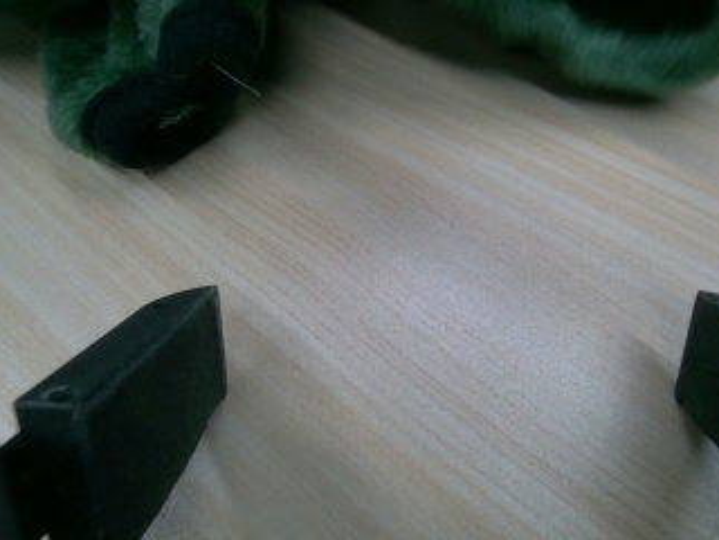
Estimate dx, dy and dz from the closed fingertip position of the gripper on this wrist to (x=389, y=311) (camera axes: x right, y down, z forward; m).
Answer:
(-0.012, 0.003, -0.005)

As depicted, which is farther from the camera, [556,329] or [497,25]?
[497,25]

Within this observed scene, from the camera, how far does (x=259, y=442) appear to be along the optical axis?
9.6 cm

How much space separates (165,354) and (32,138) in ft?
0.340

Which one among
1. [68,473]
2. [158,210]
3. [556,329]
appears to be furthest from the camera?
[158,210]

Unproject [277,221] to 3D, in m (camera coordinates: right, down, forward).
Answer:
(-0.019, -0.012, 0.119)

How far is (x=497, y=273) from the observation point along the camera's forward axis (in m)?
0.108

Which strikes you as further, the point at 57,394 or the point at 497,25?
the point at 497,25

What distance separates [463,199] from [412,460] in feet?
0.202

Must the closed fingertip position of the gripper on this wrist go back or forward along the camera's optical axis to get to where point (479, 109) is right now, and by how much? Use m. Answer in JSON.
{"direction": "forward", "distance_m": 0.020}

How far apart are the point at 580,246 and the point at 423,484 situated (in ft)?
0.208

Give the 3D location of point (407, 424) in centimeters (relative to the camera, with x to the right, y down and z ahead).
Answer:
(1.0, 3.0, 9.5)

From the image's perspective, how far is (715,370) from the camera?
0.071 m

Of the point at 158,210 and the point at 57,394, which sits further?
the point at 158,210

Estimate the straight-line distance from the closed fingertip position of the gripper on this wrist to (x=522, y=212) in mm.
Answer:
29

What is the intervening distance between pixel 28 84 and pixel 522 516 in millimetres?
170

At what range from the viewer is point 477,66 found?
13.9 cm

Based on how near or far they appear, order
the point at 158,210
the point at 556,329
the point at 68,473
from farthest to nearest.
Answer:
the point at 158,210 > the point at 556,329 > the point at 68,473

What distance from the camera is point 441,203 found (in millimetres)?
118

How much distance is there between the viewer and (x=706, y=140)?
12.1cm

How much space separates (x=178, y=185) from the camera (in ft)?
0.415

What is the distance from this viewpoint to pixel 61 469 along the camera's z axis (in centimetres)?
5.4

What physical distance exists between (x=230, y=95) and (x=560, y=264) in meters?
0.092

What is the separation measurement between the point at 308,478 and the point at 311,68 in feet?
0.360

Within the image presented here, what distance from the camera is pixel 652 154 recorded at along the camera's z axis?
12.0cm

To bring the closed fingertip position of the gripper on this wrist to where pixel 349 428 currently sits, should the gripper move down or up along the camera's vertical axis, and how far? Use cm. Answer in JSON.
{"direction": "down", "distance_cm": 2.4}

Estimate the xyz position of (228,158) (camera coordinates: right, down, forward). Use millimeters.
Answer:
(-34, -29, 129)
